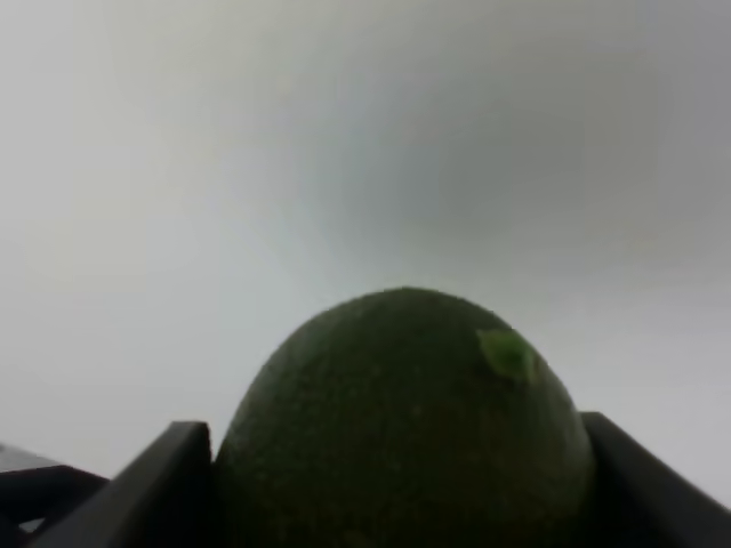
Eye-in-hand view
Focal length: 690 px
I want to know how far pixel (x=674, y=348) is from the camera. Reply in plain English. The depth is 184 mm.
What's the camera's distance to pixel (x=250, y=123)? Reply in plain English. Roughly 156 mm from the viewpoint.
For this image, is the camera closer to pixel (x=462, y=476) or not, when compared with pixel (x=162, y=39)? Yes.
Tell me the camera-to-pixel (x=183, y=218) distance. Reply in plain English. Maybe 175 mm.
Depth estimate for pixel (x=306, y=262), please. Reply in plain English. It's 179 mm away.
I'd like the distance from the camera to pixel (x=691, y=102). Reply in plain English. Somewhere near 143 mm.
